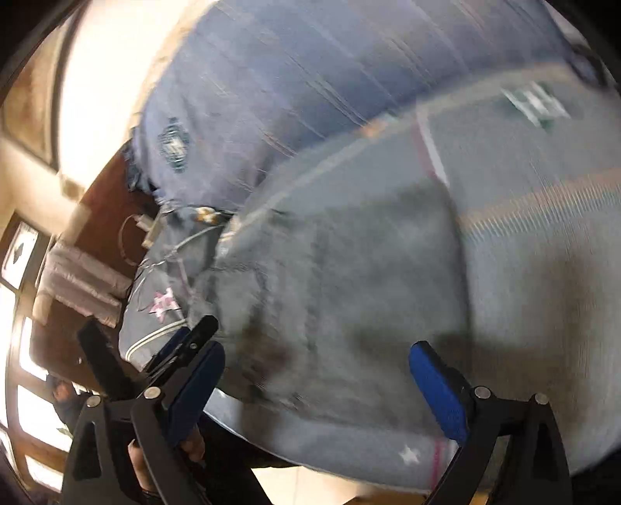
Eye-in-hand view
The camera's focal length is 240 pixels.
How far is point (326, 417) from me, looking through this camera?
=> It's roughly 150 millimeters from the lens.
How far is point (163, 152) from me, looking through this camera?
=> It's roughly 514 millimeters from the lens.
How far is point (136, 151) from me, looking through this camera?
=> It's roughly 534 millimeters from the lens.
